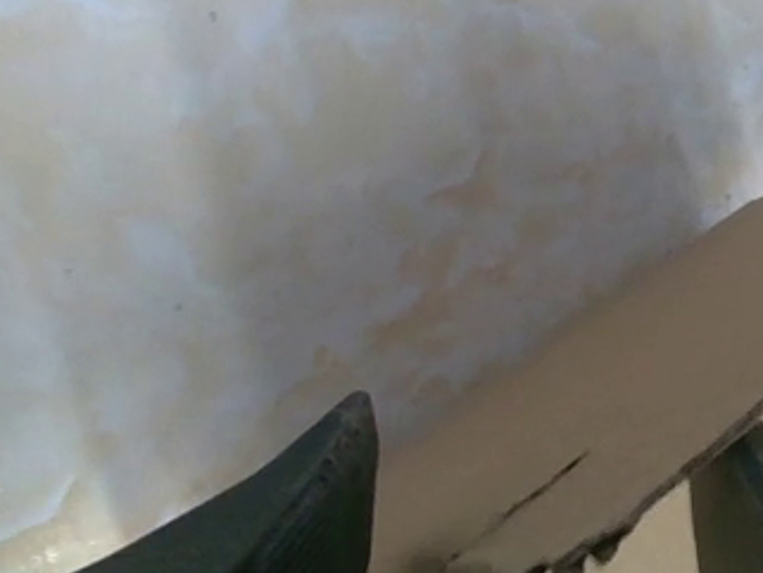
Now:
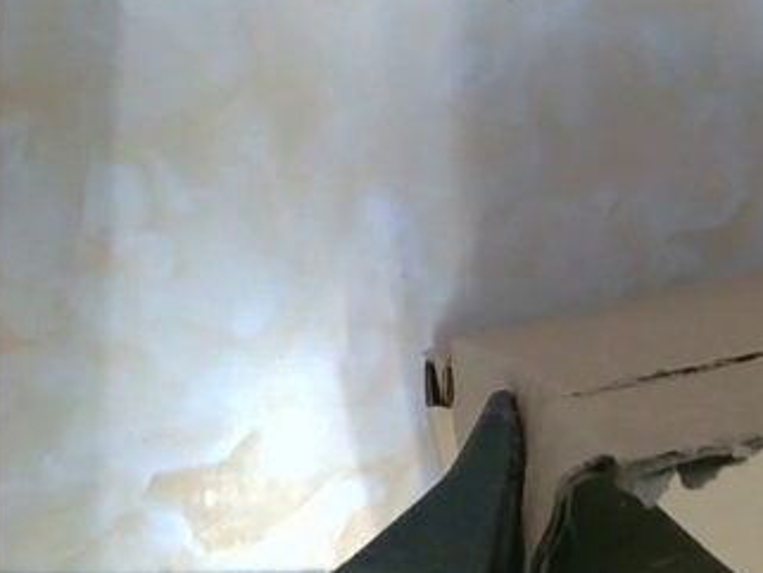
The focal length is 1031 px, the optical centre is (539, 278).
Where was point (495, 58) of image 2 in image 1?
[215, 76]
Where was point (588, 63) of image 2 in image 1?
[303, 62]
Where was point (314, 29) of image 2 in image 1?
[33, 86]
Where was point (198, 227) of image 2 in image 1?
out of view
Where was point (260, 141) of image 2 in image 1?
[8, 201]
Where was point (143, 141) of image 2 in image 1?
out of view
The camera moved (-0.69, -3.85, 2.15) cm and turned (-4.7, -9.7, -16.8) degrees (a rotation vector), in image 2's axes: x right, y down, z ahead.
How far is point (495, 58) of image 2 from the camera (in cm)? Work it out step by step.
In image 1: (215, 76)
Lens distortion: small
Without the rotation = (215, 76) rotated by (4.7, 9.7, 16.8) degrees = (474, -64)
Disparity in y = -64 - 58 = -122 px
Pixels from centre = -64 - 278 = -342 px
Depth = (focal length * move down - pixels from centre * move ahead) / disparity = (1031 * (-3.85) - (-342) * 2.15) / (-122) = (-3969.35 - (-735.3)) / (-122) = -3234.05 / (-122) = 26.5 cm
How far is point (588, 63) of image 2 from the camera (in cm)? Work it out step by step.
In image 1: (303, 62)
Lens distortion: small
Without the rotation = (303, 62) rotated by (4.7, 9.7, 16.8) degrees = (560, -56)
Disparity in y = -56 - 63 = -119 px
Pixels from centre = -56 - 278 = -334 px
Depth = (focal length * move down - pixels from centre * move ahead) / disparity = (1031 * (-3.85) - (-334) * 2.15) / (-119) = (-3969.35 - (-718.1)) / (-119) = -3251.25 / (-119) = 27.3 cm
